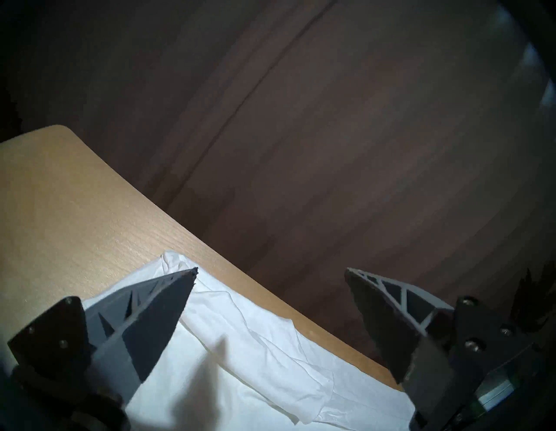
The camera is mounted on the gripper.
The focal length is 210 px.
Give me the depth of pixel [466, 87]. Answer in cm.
55.9 centimetres

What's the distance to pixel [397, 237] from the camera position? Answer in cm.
82.3 centimetres

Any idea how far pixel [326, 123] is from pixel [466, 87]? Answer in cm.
51.3 centimetres

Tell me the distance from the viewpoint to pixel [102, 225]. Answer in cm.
21.1 centimetres

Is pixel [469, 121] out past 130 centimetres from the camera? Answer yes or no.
No

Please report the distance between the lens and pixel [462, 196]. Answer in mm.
719 millimetres

